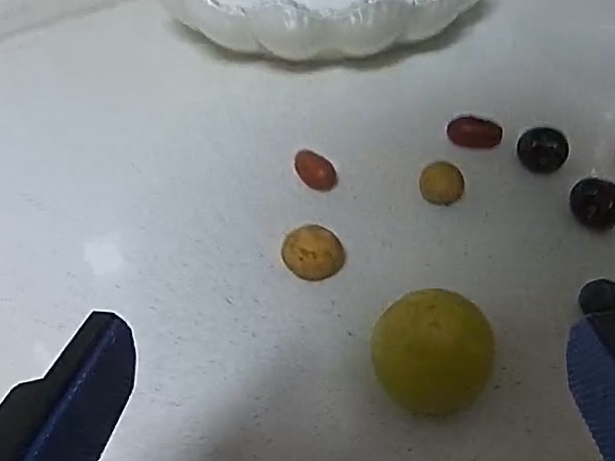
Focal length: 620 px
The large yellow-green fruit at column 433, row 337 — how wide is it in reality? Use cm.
4.5

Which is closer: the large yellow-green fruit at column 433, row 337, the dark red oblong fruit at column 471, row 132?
large yellow-green fruit

